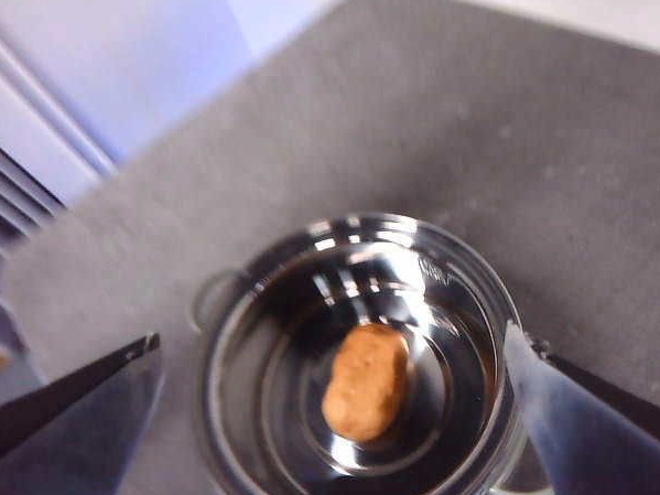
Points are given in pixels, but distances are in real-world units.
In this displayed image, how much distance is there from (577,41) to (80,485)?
2.385 ft

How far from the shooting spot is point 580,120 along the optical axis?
567 mm

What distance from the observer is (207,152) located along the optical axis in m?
0.713

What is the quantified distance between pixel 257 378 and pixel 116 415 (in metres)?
0.326

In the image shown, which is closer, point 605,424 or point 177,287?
point 605,424

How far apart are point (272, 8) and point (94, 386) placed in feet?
4.133

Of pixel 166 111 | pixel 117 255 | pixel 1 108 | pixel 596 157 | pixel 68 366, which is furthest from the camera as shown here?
pixel 166 111

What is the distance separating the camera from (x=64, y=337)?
0.594 meters

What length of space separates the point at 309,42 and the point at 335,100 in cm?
16.2

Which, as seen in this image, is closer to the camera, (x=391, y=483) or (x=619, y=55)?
(x=391, y=483)

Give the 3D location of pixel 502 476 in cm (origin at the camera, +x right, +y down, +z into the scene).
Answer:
(10.3, 13.7, 29.5)

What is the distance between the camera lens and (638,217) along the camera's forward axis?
48.5 centimetres

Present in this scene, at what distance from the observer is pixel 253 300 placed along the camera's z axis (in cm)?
40.1

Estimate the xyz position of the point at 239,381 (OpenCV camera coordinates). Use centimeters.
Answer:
(-7.2, 10.7, 39.7)

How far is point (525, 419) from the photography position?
0.122 metres

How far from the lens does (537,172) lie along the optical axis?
546 millimetres

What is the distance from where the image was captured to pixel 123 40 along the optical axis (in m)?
1.219

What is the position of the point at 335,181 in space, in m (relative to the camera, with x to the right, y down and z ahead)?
(0.007, -0.083, 0.621)

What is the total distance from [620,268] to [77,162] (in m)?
1.315

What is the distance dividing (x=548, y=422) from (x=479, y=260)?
0.829 feet

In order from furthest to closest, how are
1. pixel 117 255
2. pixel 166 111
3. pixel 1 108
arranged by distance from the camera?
pixel 166 111 → pixel 1 108 → pixel 117 255

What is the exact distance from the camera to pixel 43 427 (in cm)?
8.3

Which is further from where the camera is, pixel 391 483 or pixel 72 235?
pixel 72 235
